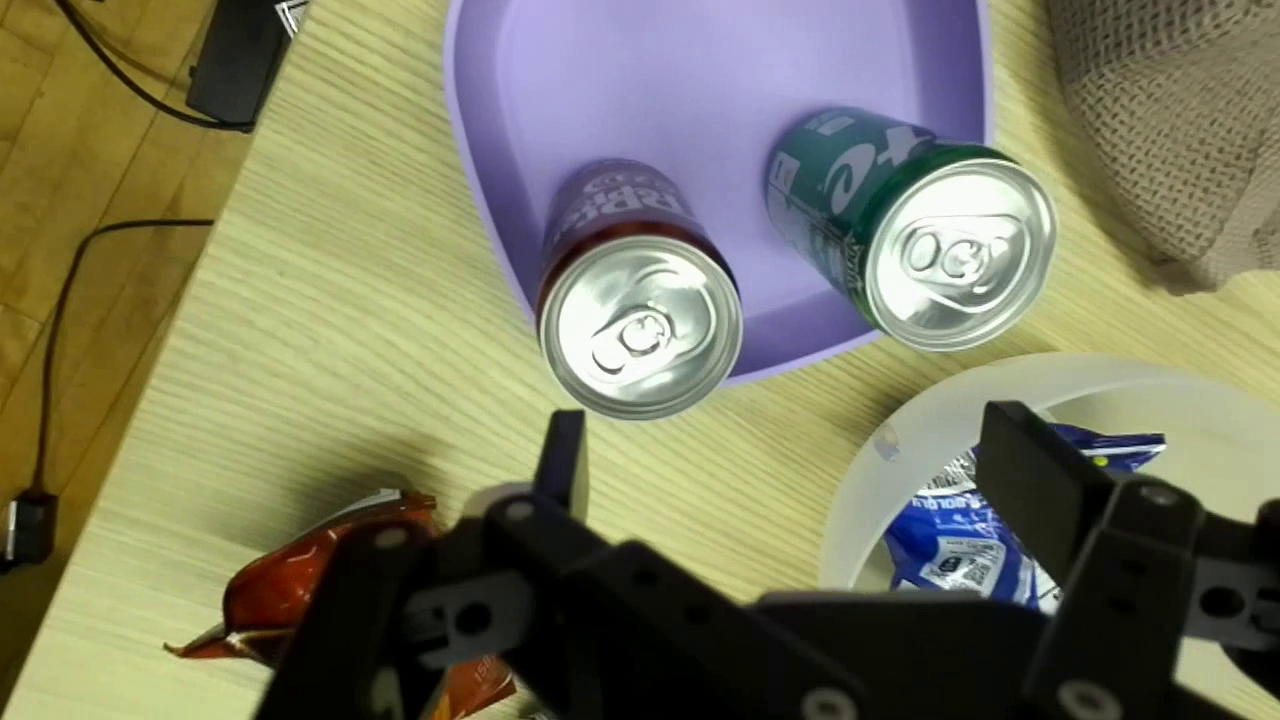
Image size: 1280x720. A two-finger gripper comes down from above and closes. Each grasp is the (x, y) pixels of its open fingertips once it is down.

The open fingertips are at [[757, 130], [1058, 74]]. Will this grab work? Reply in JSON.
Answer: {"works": false, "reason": "slips"}

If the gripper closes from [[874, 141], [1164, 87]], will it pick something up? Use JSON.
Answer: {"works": false, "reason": "finger_hits_object"}

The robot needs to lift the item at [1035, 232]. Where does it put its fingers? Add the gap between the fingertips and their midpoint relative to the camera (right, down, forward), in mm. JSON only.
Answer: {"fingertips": [[839, 337], [986, 109]], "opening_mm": 78, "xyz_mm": [80, -37, 222]}

